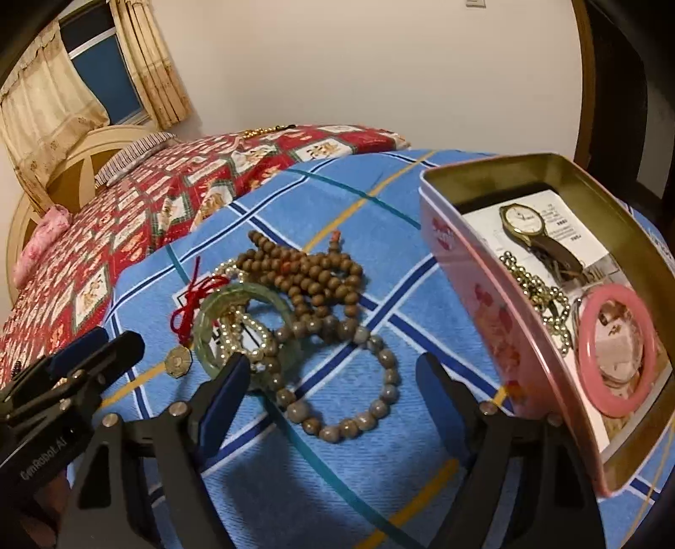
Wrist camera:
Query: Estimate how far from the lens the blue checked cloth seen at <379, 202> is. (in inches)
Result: The blue checked cloth seen at <379, 202> sits about 7.8 inches away.
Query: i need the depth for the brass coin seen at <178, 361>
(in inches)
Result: That's 5.8 inches.
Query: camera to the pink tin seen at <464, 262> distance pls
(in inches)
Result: Approximately 4.7 inches.
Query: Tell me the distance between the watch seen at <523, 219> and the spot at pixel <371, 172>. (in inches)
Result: Estimated: 5.7 inches.
